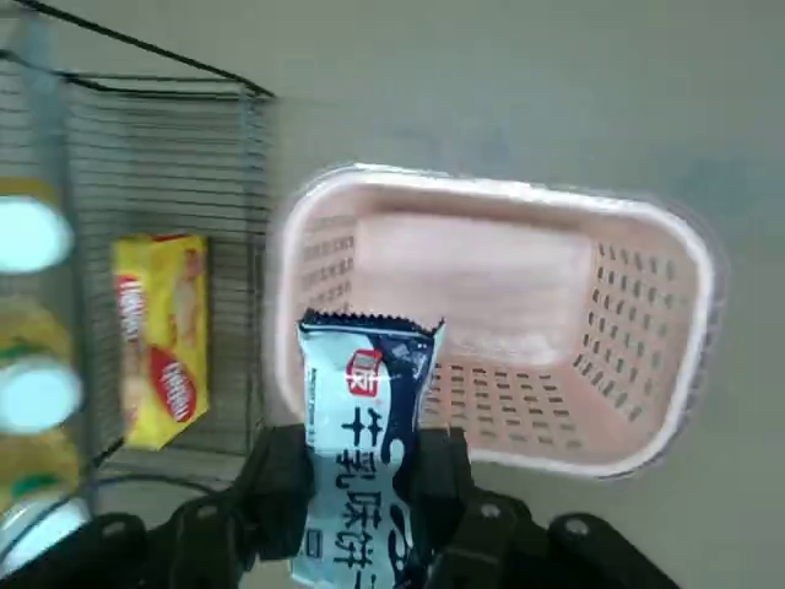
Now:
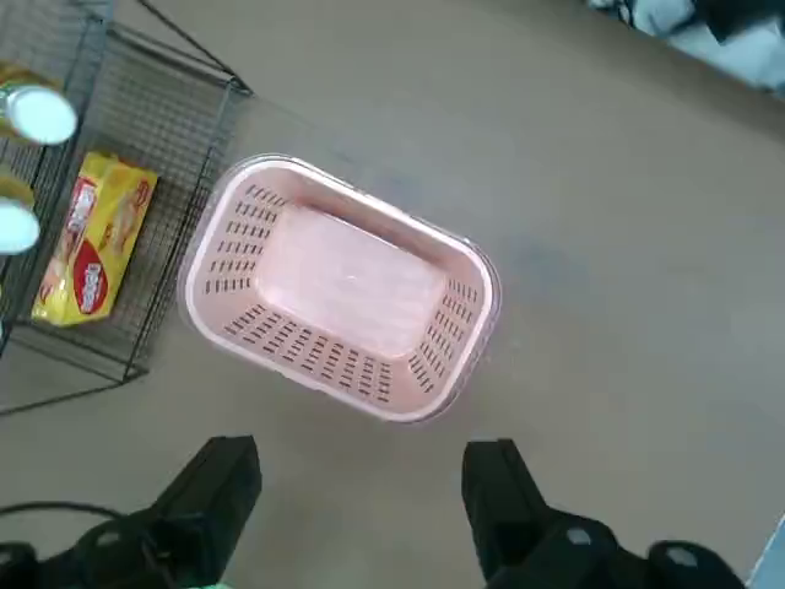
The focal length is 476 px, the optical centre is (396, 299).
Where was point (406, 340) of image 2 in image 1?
[561, 339]
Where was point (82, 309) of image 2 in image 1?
[177, 418]
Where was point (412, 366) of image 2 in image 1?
[584, 372]
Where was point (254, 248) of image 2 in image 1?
[340, 289]
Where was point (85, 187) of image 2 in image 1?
[125, 286]
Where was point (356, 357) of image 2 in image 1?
[506, 381]
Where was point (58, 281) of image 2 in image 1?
[139, 400]
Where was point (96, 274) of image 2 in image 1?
[177, 374]
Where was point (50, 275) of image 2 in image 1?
[128, 397]
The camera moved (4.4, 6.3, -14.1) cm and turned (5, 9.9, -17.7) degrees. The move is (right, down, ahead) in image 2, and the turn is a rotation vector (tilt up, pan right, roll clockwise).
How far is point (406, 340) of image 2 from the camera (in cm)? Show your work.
Match in image 1: (561, 339)
Lens distortion: small
Without the rotation = (561, 339) rotated by (-5, -9.9, 17.7) degrees = (451, 413)
Parallax in y = 413 − 340 = 73 px
Pixels from centre = 413 − 299 = 114 px
Depth = (focal length × move down − pixels from centre × move ahead) / parallax = (476 × 6.3 − 114 × (-14.1)) / 73 = (2998.8 − (-1607.4)) / 73 = 4606.2 / 73 = 63.1 cm
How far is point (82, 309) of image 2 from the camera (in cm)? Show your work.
Match in image 1: (177, 418)
Lens distortion: small
Without the rotation = (177, 418) rotated by (-5, -9.9, 17.7) degrees = (25, 382)
Parallax in y = 382 − 309 = 73 px
Pixels from centre = 382 − 299 = 83 px
Depth = (focal length × move down − pixels from centre × move ahead) / parallax = (476 × 6.3 − 83 × (-14.1)) / 73 = (2998.8 − (-1170.3)) / 73 = 4169.1 / 73 = 57.1 cm
